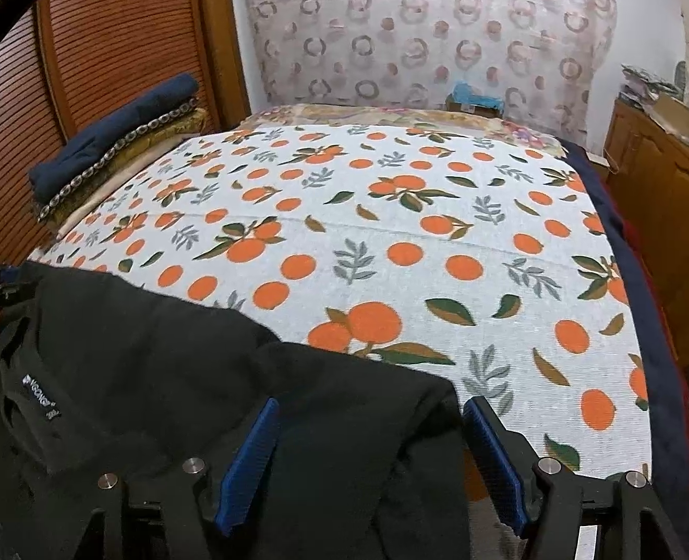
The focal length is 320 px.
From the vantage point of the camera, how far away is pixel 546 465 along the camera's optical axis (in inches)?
2.32

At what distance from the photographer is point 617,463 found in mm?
80

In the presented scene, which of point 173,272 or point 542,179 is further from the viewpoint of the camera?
point 542,179

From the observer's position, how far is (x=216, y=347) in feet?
0.40

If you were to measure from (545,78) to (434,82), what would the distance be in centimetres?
66.4

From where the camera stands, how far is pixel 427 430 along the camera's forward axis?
0.10m

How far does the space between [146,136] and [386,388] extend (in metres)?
0.43

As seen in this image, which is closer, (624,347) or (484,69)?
(624,347)

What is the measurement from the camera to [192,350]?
0.402 feet

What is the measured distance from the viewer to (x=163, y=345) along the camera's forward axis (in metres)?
0.12

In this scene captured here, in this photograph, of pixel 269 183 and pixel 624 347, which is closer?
pixel 624 347

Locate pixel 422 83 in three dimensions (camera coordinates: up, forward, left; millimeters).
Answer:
(1200, 1691, -436)

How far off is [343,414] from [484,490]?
0.06 metres

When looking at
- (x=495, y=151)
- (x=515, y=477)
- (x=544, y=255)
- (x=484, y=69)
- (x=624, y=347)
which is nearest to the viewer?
(x=515, y=477)

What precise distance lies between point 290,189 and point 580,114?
6.674ft

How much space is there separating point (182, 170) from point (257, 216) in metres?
0.18

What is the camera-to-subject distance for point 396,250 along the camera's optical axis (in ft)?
0.59

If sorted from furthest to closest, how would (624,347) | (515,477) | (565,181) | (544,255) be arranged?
1. (565,181)
2. (544,255)
3. (624,347)
4. (515,477)

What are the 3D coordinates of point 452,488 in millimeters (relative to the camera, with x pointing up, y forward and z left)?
(-60, 79, -31)

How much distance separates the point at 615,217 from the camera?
62.1 centimetres

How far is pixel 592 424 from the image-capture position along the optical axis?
95 mm

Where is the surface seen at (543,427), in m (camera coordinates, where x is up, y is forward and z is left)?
(-0.054, 0.100, -0.076)

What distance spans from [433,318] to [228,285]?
0.358ft
